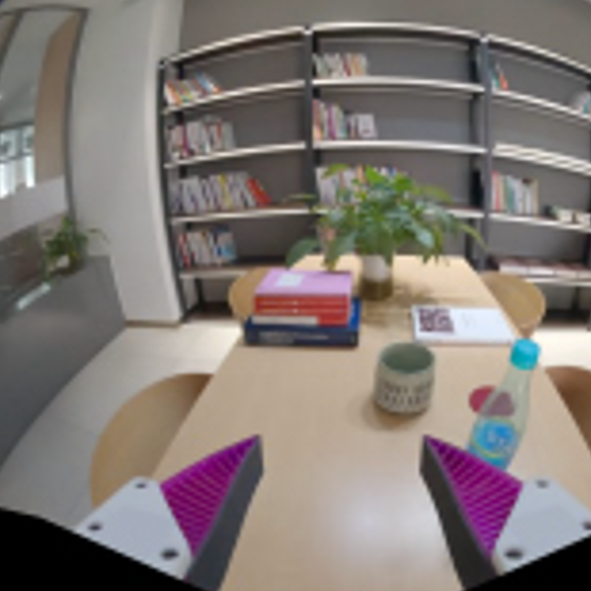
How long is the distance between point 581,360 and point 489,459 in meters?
2.13

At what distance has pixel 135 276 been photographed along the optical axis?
8.006ft

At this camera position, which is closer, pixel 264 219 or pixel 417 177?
pixel 417 177

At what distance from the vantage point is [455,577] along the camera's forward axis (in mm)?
230

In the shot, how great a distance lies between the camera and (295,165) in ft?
7.36

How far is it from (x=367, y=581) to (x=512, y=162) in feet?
8.12

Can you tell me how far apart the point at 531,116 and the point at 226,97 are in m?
2.11

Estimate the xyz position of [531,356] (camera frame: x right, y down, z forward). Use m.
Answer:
(0.222, 0.056, 0.254)

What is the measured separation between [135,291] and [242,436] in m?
2.36

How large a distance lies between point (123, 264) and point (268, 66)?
1848 millimetres

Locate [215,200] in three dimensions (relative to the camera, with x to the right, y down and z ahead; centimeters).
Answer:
(-58.2, -67.9, 227.2)

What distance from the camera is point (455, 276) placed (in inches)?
41.24

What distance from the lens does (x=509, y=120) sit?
1719 millimetres

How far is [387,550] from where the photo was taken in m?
0.29

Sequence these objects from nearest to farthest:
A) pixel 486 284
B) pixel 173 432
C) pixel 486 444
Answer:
pixel 486 444 < pixel 173 432 < pixel 486 284

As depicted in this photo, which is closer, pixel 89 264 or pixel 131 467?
pixel 131 467

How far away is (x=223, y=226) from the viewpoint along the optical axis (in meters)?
2.56

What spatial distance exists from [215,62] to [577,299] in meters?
3.49

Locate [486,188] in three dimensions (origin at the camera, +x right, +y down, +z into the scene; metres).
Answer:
(1.127, -0.667, 1.702)

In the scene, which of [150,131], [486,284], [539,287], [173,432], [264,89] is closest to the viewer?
[173,432]

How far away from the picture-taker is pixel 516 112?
5.495ft

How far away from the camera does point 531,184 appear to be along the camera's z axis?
1734 millimetres

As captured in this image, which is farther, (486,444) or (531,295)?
(531,295)
